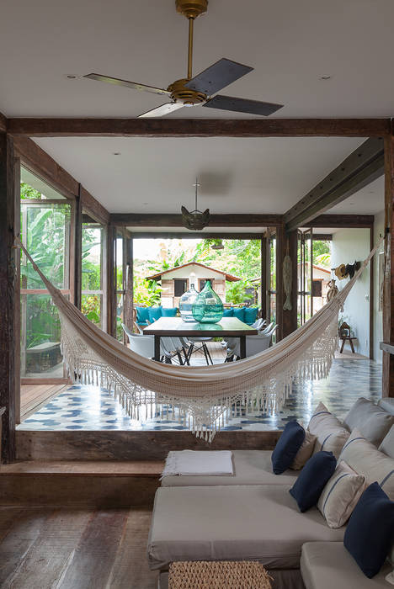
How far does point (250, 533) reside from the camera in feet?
6.82

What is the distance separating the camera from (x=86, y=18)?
210 cm

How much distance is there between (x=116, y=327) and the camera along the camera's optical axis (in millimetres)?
8094

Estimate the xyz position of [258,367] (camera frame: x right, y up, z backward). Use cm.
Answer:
(36, -42, -304)

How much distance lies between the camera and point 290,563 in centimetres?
202

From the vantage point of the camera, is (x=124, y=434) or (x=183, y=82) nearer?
(x=183, y=82)

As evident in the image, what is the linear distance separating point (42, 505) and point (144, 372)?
99cm

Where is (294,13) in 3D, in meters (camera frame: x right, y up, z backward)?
(0.38, 1.10, -2.06)

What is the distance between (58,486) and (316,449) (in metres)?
1.52

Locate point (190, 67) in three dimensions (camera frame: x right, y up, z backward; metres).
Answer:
(-0.03, 0.92, -2.14)

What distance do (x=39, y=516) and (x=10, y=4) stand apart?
251 cm

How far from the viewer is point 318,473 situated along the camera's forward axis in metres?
2.27

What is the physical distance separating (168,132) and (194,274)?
9.19 meters

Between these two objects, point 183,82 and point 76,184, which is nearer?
point 183,82

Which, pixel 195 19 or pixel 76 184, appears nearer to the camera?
pixel 195 19

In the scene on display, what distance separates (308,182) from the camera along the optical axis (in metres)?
5.56

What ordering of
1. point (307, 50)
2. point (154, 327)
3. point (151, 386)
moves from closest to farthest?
point (307, 50)
point (151, 386)
point (154, 327)

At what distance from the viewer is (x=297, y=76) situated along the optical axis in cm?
267

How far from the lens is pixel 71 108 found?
3.17 m

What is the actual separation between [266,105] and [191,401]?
1.66 meters

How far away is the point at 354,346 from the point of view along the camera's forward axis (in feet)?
28.7

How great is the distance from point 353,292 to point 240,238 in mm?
2522

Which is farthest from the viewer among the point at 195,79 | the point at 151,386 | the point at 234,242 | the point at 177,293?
the point at 234,242
